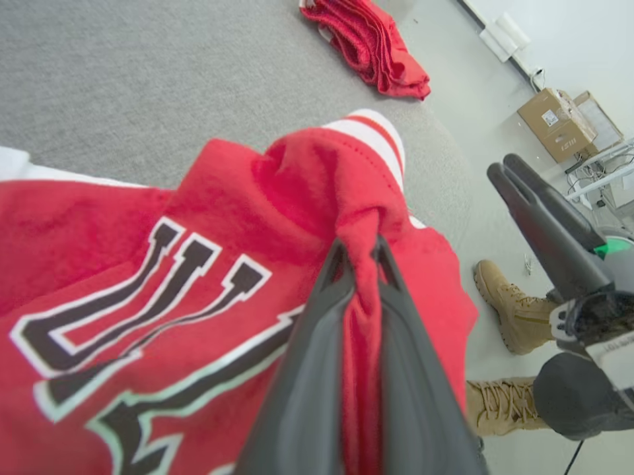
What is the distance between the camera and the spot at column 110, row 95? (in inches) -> 7.2 inches
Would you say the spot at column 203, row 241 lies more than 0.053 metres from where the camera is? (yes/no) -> yes
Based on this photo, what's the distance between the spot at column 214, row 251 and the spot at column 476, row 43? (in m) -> 3.472 metres
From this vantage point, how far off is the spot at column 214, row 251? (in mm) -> 130 millimetres
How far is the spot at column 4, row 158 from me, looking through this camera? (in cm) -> 13.9 centimetres
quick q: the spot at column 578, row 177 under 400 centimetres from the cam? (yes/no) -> yes
